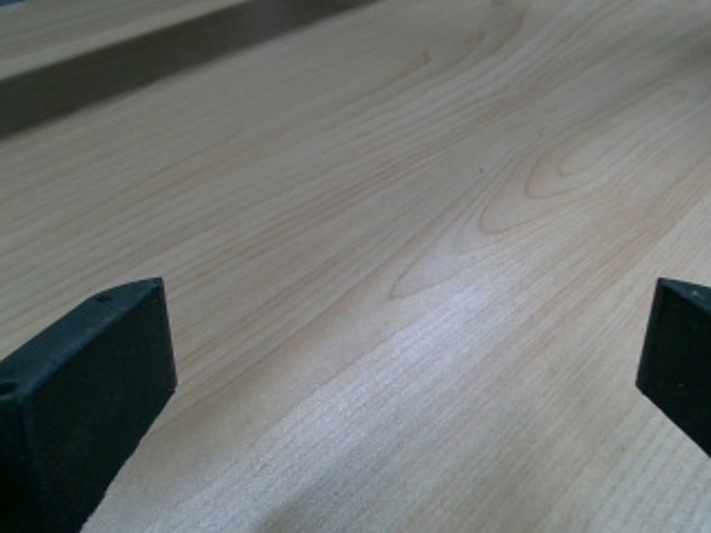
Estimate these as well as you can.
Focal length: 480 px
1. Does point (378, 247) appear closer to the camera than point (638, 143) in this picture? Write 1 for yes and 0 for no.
1
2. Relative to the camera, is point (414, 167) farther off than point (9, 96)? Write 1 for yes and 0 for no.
0
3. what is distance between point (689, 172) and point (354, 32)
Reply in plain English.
That's roughly 230 mm.
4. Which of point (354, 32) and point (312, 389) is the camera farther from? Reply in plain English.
Point (354, 32).
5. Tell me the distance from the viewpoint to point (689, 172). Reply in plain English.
The camera is 207 mm from point (689, 172).
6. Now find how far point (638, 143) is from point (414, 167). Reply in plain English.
About 107 mm apart.
